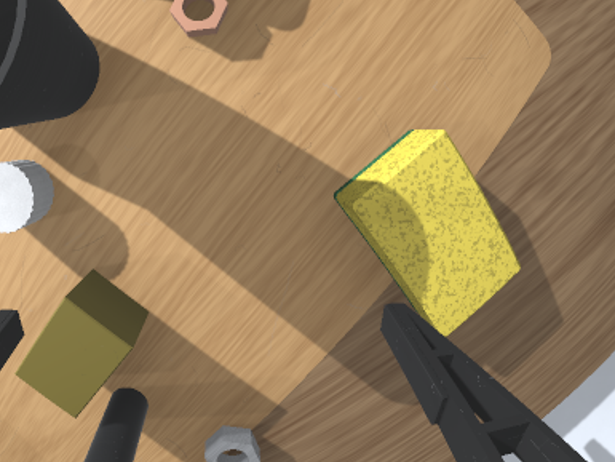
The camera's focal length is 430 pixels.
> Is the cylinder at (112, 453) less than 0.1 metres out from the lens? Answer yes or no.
No.
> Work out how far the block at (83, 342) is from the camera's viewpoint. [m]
0.179
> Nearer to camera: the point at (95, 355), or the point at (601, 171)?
point at (95, 355)
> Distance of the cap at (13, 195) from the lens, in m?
0.176
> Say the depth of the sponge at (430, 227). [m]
0.205
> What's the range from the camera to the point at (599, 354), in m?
0.309
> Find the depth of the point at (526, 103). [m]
0.247
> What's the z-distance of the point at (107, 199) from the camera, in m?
0.212
